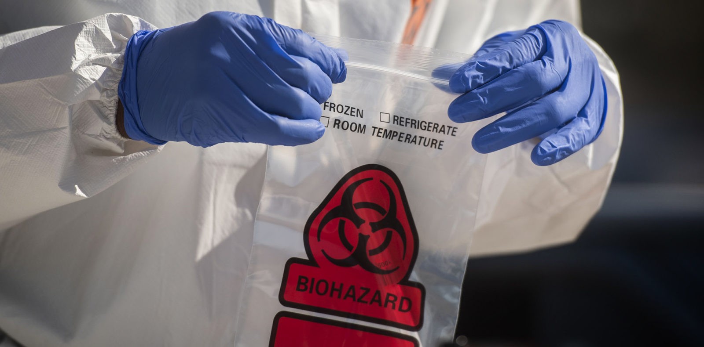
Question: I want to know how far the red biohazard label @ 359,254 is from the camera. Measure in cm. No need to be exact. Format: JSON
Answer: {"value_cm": 42}

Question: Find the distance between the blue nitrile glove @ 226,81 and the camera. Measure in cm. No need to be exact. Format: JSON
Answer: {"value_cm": 38}

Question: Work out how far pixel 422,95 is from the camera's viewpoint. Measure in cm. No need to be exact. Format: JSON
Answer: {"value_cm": 42}

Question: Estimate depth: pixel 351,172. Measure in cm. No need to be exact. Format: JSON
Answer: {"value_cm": 43}

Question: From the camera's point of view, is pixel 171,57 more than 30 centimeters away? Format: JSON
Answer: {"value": true}

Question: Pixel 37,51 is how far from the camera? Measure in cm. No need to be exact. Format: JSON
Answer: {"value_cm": 38}

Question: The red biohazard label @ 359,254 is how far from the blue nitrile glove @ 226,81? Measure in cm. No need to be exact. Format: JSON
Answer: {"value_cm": 15}

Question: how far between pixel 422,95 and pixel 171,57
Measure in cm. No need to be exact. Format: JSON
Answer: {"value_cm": 17}

